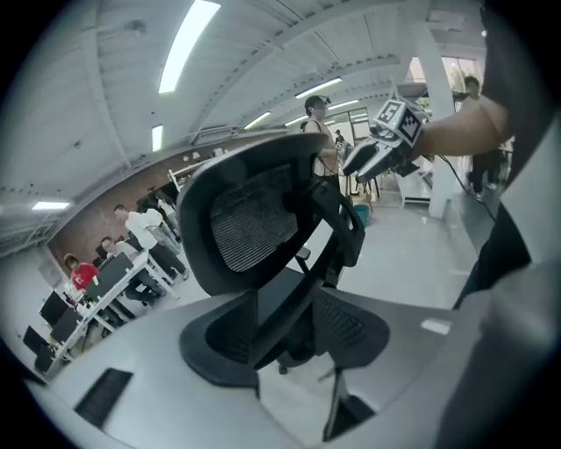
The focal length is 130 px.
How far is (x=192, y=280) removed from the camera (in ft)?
6.128

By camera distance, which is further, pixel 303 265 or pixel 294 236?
pixel 303 265

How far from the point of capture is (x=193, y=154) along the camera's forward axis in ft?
12.022

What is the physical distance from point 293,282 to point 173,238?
3.803 meters

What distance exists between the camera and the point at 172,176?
317.2 cm

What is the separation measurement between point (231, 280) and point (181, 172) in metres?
4.861

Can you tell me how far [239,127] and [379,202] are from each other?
16.153 feet

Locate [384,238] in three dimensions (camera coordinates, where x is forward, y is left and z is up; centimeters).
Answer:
(150.2, -134.6, -21.1)

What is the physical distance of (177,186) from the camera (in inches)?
131.20

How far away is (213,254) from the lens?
0.486ft

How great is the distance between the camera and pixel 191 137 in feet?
11.104

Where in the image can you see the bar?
[301, 288]

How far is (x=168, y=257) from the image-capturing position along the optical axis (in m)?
1.787

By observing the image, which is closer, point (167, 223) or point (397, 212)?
point (397, 212)

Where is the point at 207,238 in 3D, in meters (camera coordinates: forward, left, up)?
(0.142, 0.089, -0.018)

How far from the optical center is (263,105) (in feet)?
11.069

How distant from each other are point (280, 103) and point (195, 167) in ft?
11.134

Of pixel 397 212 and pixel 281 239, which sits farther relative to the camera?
pixel 397 212
